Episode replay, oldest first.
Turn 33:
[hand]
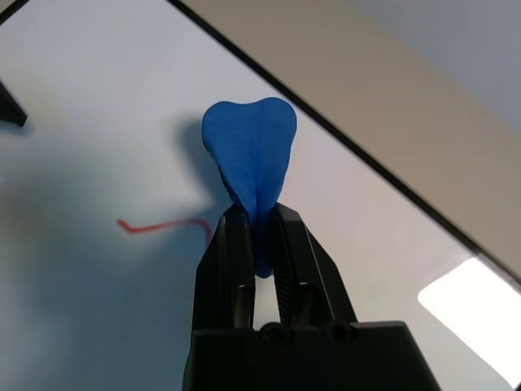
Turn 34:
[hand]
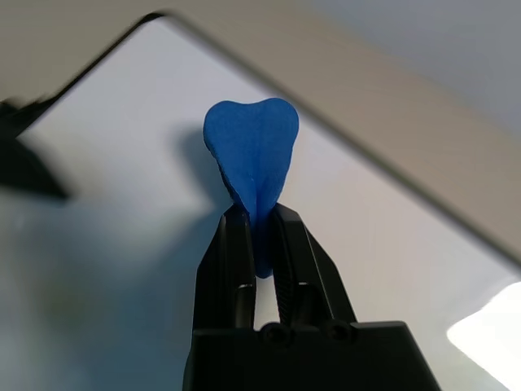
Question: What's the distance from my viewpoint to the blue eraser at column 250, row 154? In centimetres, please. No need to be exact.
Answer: 13cm

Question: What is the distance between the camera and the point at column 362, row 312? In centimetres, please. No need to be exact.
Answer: 16cm

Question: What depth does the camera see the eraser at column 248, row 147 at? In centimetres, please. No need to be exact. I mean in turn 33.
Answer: 13cm

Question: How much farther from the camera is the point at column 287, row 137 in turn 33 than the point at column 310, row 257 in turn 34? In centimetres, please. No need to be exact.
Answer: 4cm

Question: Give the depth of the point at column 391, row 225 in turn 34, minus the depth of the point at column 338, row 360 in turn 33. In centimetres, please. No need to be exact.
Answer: 11cm

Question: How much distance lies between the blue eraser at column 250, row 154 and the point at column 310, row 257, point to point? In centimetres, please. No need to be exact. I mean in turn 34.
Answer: 5cm

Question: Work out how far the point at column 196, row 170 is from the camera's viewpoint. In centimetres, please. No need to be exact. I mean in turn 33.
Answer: 17cm

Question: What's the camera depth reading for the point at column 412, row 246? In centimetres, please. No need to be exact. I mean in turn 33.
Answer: 17cm

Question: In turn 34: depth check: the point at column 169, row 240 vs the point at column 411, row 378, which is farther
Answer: The point at column 169, row 240

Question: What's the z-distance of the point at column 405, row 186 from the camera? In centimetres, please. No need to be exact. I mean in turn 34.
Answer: 19cm

